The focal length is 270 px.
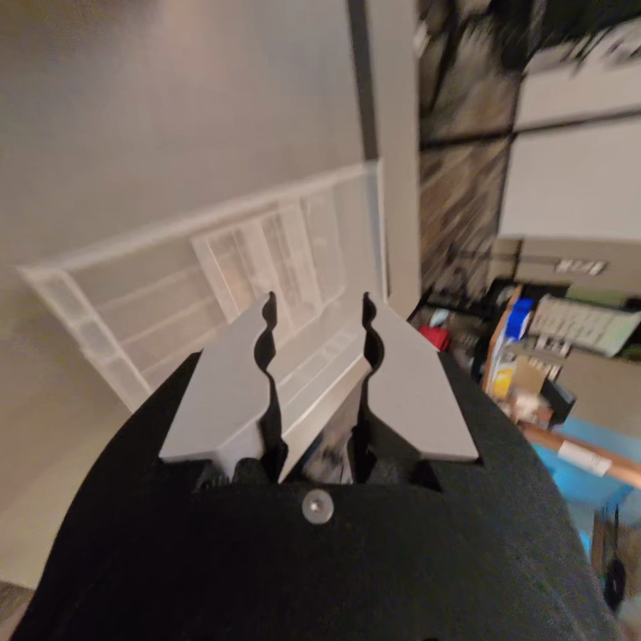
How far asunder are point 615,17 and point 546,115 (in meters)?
2.449

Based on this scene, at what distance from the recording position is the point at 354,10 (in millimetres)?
331

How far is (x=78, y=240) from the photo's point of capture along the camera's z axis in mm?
198

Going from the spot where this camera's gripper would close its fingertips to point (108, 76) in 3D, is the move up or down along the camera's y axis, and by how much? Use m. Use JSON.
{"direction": "up", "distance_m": 0.156}

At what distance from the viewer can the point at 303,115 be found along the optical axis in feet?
1.037

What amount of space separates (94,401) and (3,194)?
16.1 cm

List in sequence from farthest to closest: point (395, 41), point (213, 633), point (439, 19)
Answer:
point (439, 19) > point (395, 41) > point (213, 633)

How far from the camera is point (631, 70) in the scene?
102.61 inches

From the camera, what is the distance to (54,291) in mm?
188

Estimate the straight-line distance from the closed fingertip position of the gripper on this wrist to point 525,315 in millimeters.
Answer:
2527

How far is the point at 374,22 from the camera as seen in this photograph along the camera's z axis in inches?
14.23

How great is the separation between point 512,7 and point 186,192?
1.818 meters

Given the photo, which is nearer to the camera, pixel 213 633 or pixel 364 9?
pixel 213 633

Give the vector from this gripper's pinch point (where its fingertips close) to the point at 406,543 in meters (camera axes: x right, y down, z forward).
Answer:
(0.014, 0.052, -0.107)

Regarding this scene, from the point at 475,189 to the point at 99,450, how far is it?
371.7 cm

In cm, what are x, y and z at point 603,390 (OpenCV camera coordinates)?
(513.1, 126.1, 487.1)

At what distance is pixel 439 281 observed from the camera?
2.890 metres

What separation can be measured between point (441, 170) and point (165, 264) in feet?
8.475

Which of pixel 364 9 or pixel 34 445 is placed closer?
pixel 34 445

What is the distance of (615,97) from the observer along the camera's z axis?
9.039 feet

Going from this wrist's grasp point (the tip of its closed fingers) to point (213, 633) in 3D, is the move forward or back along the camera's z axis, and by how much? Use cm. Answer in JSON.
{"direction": "back", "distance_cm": 11.6}

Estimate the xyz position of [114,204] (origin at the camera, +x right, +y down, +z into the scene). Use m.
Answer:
(-0.160, -0.090, 0.208)

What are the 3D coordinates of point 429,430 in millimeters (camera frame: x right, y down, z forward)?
(27, 27, 67)

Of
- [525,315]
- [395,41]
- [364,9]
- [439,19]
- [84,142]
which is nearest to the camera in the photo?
[84,142]

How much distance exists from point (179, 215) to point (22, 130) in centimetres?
9.8

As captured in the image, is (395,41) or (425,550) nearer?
(425,550)

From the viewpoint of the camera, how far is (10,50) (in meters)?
0.156
